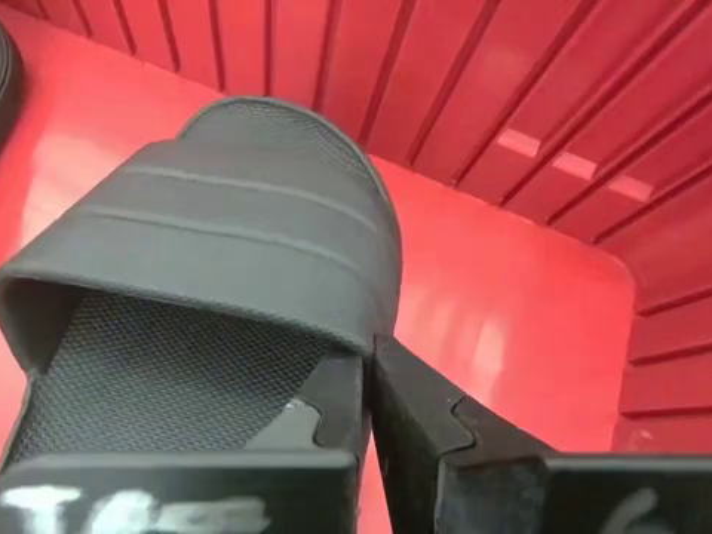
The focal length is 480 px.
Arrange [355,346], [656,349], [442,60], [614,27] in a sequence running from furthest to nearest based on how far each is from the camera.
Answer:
[656,349] > [442,60] > [614,27] > [355,346]

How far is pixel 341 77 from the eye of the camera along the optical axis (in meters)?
0.26

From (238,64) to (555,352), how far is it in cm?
24.9

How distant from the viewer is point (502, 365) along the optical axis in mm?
277

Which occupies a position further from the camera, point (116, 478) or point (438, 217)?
point (438, 217)

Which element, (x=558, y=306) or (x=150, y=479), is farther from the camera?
(x=558, y=306)

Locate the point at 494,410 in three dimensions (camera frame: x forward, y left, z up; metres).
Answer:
(0.268, -0.075, -0.078)

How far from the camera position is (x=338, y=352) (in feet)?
0.31

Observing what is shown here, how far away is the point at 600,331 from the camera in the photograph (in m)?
0.29

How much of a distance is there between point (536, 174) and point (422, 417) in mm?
238

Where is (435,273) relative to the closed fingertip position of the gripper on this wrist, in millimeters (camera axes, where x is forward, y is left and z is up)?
(181, -45, 15)

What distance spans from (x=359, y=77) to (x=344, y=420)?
227 mm

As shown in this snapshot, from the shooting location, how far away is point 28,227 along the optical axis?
257 mm

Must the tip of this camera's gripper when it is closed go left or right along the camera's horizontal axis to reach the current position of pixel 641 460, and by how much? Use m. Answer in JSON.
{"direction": "right", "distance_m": 0.020}

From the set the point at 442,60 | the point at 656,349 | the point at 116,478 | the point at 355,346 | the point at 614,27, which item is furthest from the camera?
the point at 656,349

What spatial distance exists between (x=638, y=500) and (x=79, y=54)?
0.36 metres

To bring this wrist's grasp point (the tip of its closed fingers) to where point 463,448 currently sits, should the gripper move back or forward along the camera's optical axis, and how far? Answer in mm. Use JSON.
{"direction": "back", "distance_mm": 50}

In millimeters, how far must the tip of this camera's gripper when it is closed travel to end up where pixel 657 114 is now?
193

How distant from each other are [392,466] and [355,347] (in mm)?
23

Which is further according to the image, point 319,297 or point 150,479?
point 319,297

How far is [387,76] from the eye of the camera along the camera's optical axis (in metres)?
0.25

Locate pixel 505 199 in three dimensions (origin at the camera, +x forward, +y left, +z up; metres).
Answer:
(0.304, -0.091, 0.042)

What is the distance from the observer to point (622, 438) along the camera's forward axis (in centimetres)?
26.7

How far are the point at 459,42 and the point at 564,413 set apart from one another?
0.20 m

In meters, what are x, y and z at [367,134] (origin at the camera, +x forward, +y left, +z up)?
(0.295, -0.006, 0.081)

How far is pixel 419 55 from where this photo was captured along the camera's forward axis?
234 millimetres

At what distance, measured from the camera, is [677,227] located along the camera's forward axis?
0.879ft
